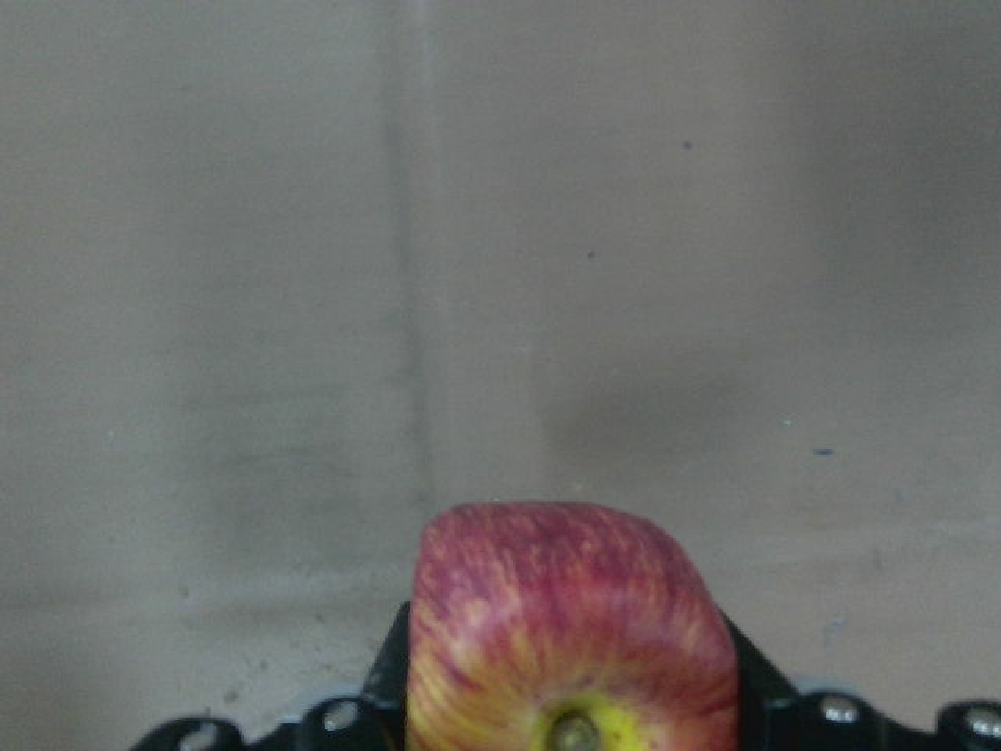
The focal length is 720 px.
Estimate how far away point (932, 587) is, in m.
0.24
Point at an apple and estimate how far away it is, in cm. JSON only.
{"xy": [568, 629], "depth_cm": 11.4}
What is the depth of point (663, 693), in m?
0.12
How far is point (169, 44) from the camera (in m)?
0.24
